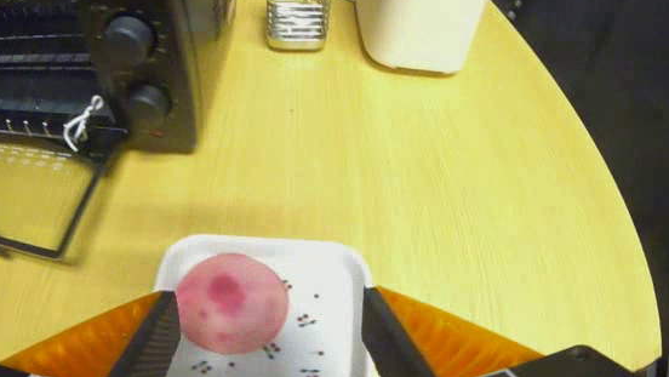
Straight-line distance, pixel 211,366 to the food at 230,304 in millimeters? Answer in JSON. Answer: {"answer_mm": 55}
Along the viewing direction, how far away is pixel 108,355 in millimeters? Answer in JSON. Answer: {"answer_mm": 91}
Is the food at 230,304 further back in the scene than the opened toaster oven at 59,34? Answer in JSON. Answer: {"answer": false}
